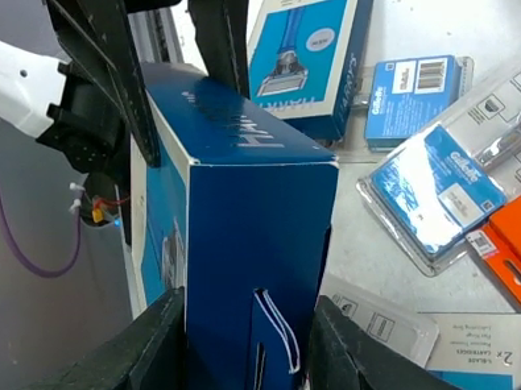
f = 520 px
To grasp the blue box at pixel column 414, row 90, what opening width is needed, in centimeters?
7.0 cm, roughly.
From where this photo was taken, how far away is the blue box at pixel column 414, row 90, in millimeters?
Approximately 453 mm.
